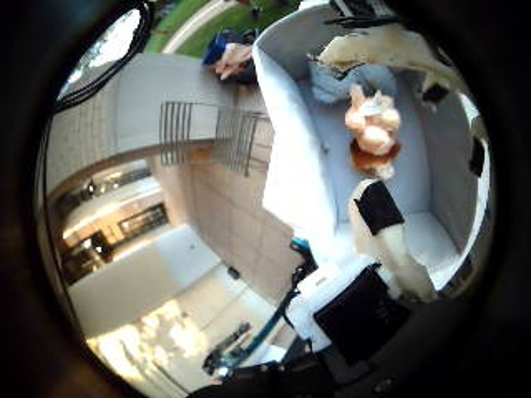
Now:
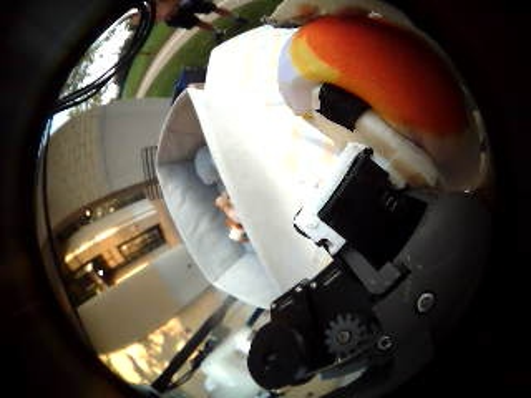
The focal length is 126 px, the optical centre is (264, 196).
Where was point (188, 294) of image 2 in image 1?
[188, 276]
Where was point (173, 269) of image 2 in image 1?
[174, 249]
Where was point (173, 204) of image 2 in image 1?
[278, 105]
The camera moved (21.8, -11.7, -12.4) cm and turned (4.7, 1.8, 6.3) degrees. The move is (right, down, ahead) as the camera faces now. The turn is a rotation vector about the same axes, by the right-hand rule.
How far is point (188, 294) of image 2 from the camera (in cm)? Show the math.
Match in image 1: (188, 276)
Lens distortion: too large to triangulate
Estimated depth ≈ 231.2 cm
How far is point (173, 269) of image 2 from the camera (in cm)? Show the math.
Match in image 1: (174, 249)
Lens distortion: too large to triangulate
Estimated depth ≈ 289.6 cm
